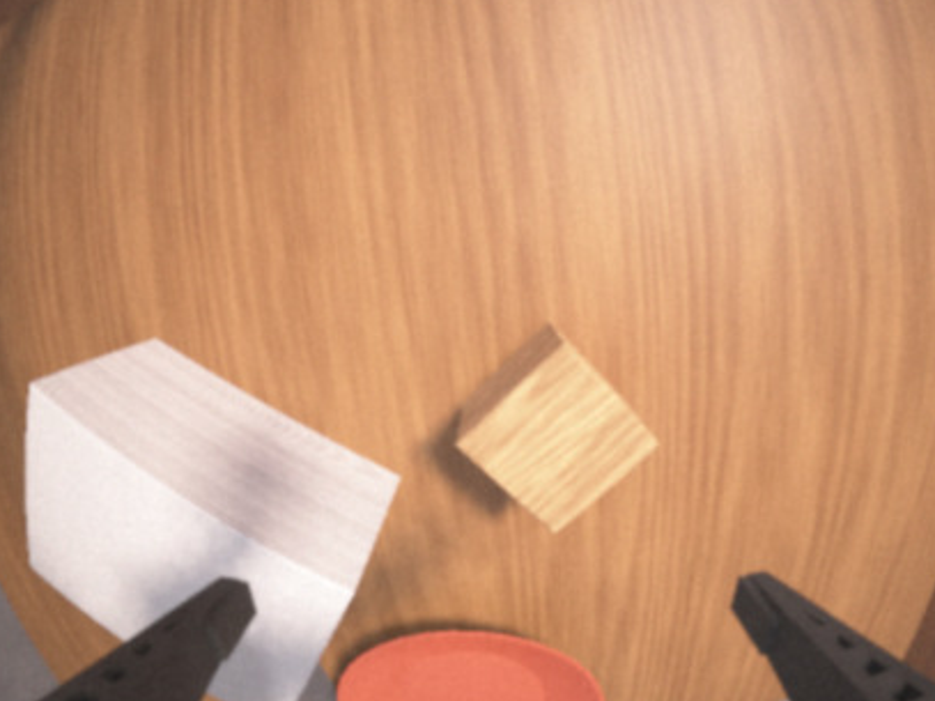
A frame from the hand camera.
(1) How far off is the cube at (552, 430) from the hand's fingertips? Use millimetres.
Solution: Straight-line range from the fingertips to the cube at (552, 430): 108 mm.
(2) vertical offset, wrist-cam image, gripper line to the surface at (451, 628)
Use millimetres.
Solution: From the hand camera's perspective, the surface at (451, 628) is offset from the gripper centerline by 155 mm down.
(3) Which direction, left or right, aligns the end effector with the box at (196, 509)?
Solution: The side of the gripper that the box at (196, 509) is on is the left.
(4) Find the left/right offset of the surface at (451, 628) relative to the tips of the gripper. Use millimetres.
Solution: Centering the tool tip on the surface at (451, 628) calls for a sideways translation of 24 mm left.
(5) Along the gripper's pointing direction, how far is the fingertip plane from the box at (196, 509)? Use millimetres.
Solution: The gripper's remaining advance to be level with the box at (196, 509) is 67 mm.
